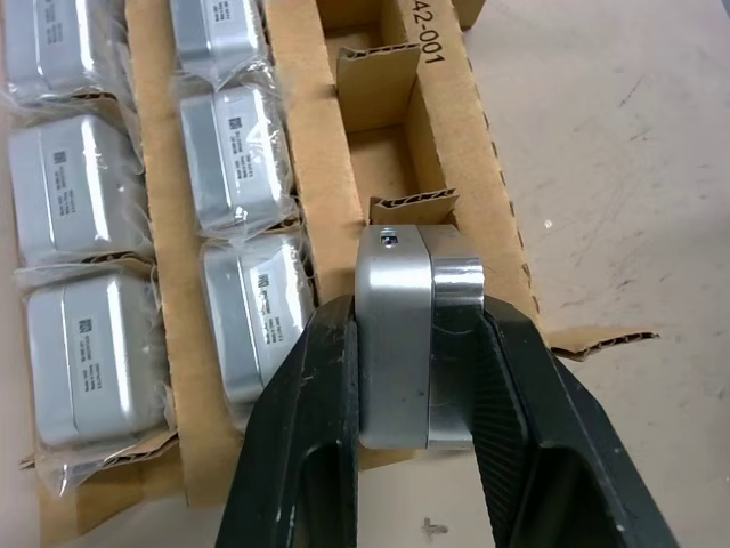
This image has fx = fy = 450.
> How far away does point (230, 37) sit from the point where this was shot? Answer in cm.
12 centimeters
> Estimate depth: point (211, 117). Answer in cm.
12 centimeters
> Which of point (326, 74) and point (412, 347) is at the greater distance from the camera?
point (326, 74)
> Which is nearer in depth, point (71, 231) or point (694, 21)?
point (71, 231)
